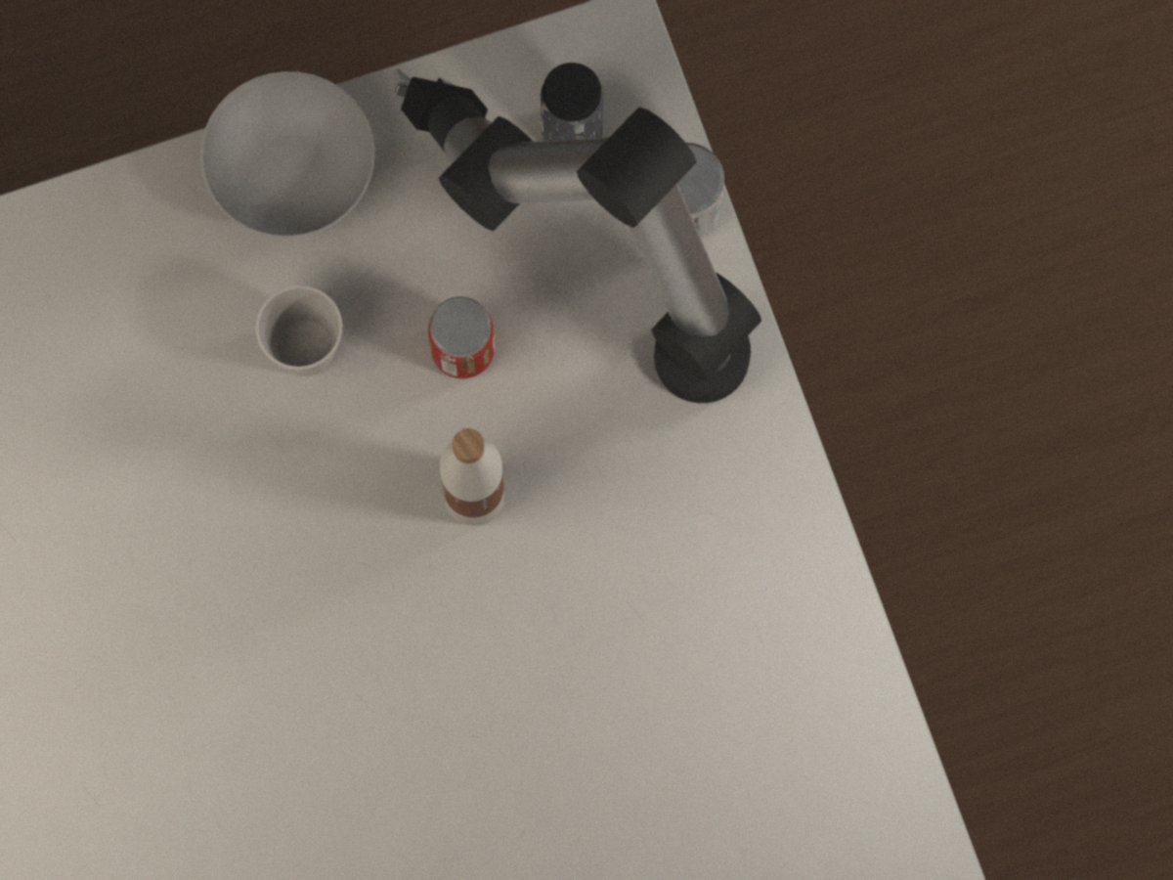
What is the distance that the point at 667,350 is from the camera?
11.400 ft

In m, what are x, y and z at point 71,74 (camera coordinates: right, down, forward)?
(-0.650, -0.461, 4.482)

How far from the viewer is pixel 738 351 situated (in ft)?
11.633

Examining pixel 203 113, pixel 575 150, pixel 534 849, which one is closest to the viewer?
pixel 575 150

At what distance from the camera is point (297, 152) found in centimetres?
362.4

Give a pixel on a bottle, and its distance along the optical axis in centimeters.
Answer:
(472, 478), 337.9 centimeters

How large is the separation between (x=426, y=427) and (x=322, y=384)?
115mm

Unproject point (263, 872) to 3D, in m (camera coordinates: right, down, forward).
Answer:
(-0.315, 0.422, 3.460)

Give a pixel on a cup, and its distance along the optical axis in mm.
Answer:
(299,330), 3581 mm

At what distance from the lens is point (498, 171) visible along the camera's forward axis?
10.799ft

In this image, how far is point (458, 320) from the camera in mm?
3490

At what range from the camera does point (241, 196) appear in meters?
3.604

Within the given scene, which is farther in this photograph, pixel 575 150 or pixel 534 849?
pixel 534 849

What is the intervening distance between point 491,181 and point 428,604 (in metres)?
0.465

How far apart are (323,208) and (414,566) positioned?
38.0 cm

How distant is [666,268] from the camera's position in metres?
3.297

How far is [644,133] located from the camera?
315.5cm

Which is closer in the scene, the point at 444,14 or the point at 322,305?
the point at 322,305

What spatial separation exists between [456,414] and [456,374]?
0.043 meters
